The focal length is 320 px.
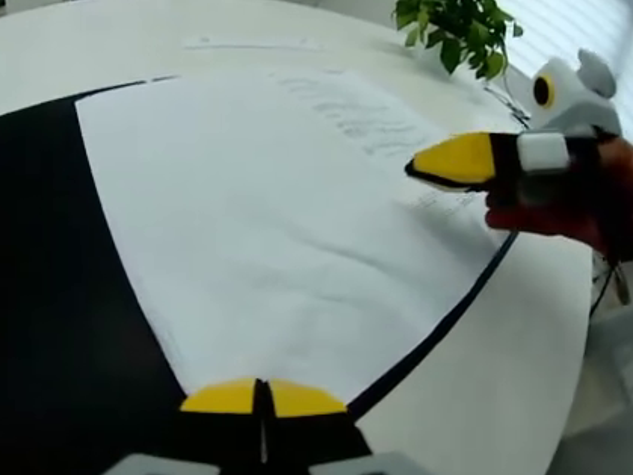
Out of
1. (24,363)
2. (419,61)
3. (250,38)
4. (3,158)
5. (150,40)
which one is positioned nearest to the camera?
(24,363)

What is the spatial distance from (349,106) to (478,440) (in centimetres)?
31.9

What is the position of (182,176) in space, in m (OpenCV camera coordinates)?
(-0.082, -0.038, 0.181)

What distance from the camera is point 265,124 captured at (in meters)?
0.245

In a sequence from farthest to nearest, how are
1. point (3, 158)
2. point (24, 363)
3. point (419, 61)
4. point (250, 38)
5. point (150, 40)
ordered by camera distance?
point (419, 61), point (250, 38), point (150, 40), point (3, 158), point (24, 363)

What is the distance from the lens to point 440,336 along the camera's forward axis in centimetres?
17.6

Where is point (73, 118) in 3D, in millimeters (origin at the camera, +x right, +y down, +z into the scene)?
(-190, -97, 187)

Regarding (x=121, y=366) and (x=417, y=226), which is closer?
(x=121, y=366)

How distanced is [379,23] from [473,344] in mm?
2921

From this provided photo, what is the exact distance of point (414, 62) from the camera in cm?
76.5

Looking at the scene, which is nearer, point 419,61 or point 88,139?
point 88,139

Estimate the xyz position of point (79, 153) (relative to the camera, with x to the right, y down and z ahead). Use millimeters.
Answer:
(-158, -58, 167)

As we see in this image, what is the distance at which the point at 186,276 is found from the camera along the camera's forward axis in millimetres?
140

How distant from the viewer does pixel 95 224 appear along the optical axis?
0.460 ft

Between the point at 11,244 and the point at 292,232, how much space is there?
0.161 m

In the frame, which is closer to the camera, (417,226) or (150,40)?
(417,226)

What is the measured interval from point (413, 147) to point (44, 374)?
0.341 m

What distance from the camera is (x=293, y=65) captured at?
39.4cm

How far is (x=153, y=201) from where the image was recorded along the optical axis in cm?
16.1

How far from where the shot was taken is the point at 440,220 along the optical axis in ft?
0.777

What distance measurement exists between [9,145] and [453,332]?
1.112 feet

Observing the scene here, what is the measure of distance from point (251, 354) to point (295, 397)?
3.6 centimetres

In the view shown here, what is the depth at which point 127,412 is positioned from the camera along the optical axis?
0.094 m
